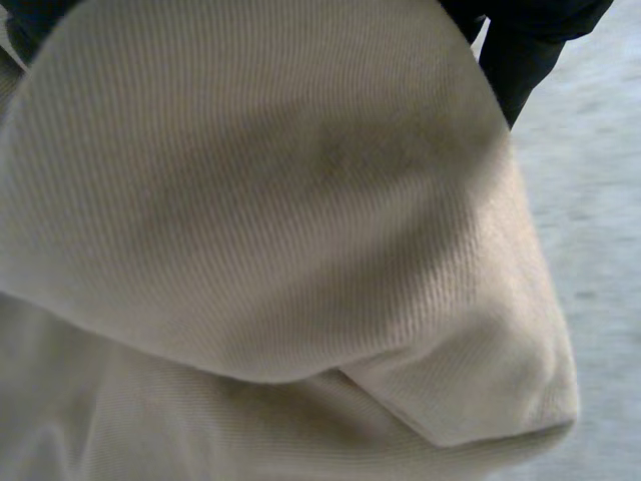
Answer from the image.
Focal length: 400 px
Query: If you stretched a string from the spot at pixel column 597, row 413 straight to the spot at pixel column 576, row 227, how long would it be (centimeters)? Roughly is fine. Don't use digits.
Result: Twenty-three centimetres
Query: Any idea how far the spot at pixel column 534, row 118 is from the spot at pixel column 561, row 95 (centimeters)? Roughly is fine. Don't use digits.
Result: Seven centimetres
Query: does the spot at pixel column 619, row 430 exceed 60 centimetres in distance from the camera
Result: No
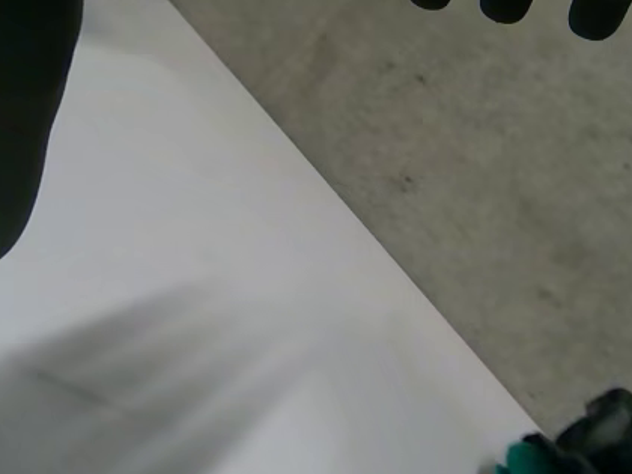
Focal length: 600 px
Query: If you stretched a string from the spot at pixel column 128, row 417 straight to the spot at pixel column 5, row 313, how long would it be (centimeters)? Roughly is fine. Don't use digits.
Result: Seven centimetres
Query: Any idea how far the spot at pixel column 452, row 136 is from the spot at pixel column 537, row 185 (centimeters)? Roughly is fine. Don't use digits.
Result: Eleven centimetres
Query: does the spot at pixel column 35, row 288 exceed 20 centimetres in distance from the camera
Result: Yes
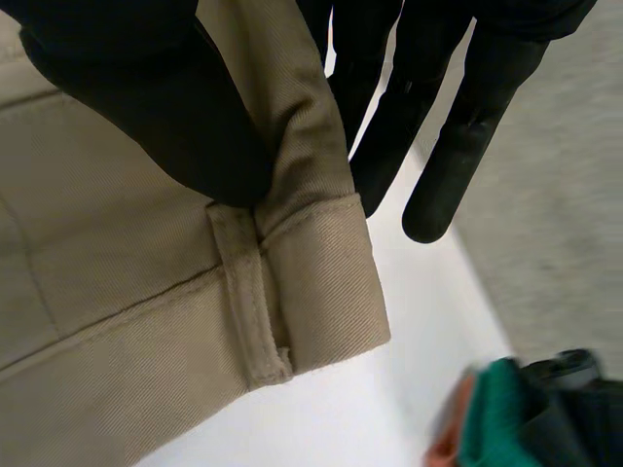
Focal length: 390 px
Query: If you stretched a string from the spot at pixel column 527, row 162 straight to the spot at pixel column 578, row 183, how long would it be (centimeters)? Roughly is fine. Don't use digits.
Result: Eight centimetres
Query: Any idea how far the spot at pixel column 406, row 169 is from the spot at pixel column 364, row 413 (centimeters)? Roughly is fine. Don't use digits.
Result: Thirty-nine centimetres
Query: does the spot at pixel column 578, row 183 exceed 100 centimetres in distance from the camera
Result: No
